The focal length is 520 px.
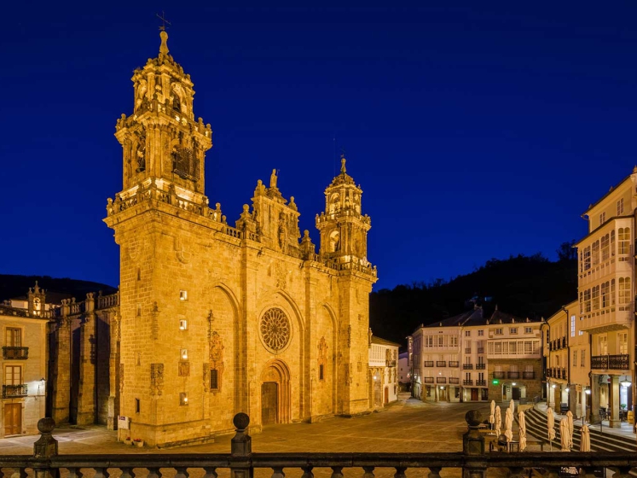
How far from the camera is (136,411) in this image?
25.3m

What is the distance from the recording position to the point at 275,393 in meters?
35.6

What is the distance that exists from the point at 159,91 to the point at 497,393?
4835 cm

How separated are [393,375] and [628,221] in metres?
38.9

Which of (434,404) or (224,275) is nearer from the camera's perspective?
(224,275)

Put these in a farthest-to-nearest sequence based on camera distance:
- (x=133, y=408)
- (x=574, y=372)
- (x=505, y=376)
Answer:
(x=505, y=376) > (x=574, y=372) > (x=133, y=408)

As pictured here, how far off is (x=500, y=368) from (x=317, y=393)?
28.5 m

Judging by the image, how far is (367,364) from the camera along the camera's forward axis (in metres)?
43.6

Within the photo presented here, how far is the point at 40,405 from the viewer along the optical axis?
3063 cm

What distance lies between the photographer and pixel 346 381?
133ft

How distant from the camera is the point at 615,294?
27.4 m

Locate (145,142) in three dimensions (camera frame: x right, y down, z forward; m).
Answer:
(-9.54, -5.32, 28.57)

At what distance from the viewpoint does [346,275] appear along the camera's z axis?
42507mm

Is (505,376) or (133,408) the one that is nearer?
(133,408)

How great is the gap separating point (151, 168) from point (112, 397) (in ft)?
47.5

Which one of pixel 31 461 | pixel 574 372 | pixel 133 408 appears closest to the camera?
pixel 31 461

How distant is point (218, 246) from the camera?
99.9ft

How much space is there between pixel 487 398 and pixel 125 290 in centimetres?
4742

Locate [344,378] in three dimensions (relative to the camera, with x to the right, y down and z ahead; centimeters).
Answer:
(195, 1082, 4081)

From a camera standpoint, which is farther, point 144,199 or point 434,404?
point 434,404

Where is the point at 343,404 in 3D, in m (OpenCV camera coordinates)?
(1.88, 12.76, 40.68)

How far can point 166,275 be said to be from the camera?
85.8 ft

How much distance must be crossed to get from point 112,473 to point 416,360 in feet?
192
